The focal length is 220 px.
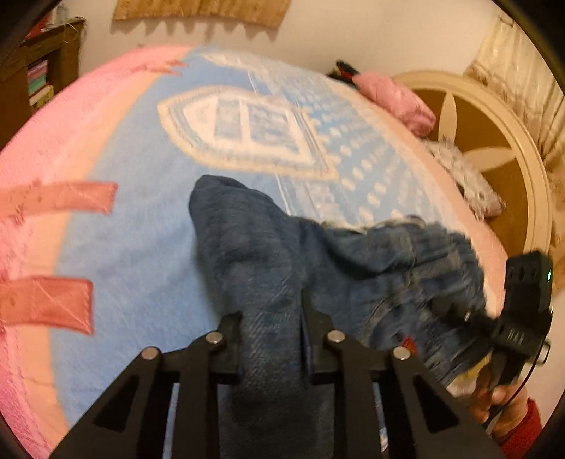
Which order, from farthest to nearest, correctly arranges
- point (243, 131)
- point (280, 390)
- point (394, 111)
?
point (394, 111)
point (243, 131)
point (280, 390)

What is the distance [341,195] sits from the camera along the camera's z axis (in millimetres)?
345

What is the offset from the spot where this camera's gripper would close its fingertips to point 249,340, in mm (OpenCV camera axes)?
(-12, 11, -37)

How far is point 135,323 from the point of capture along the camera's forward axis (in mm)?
140

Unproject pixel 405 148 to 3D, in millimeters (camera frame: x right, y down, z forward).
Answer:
(573, -417, 771)

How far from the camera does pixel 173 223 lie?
204mm

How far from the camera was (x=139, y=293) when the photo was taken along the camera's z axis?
15.4 centimetres

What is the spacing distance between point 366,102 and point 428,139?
0.56 m

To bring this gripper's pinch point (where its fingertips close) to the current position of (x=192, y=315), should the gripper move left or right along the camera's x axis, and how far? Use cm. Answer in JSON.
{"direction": "left", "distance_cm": 6.9}

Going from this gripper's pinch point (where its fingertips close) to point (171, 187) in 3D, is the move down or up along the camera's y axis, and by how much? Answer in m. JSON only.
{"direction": "up", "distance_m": 0.099}

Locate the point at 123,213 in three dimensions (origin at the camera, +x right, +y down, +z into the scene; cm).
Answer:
(-16.0, -2.9, 18.2)

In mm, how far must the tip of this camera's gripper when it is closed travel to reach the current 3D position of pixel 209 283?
78

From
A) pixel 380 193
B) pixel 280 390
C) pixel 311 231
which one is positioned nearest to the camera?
pixel 280 390

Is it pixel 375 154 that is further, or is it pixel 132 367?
pixel 375 154

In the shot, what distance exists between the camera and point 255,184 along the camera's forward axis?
0.939ft

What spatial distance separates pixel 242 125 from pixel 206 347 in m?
0.39

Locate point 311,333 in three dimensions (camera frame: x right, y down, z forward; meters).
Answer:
(0.015, 0.039, 0.086)

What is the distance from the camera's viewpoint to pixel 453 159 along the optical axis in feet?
2.81

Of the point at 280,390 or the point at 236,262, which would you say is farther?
the point at 236,262

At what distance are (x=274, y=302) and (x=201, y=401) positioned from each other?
0.224ft

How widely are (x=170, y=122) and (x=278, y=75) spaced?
68.7 cm

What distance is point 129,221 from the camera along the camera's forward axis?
18.2 cm

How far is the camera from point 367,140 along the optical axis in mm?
577

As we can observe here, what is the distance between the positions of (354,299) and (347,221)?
0.15 m

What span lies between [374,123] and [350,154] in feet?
1.83

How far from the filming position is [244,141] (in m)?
0.34
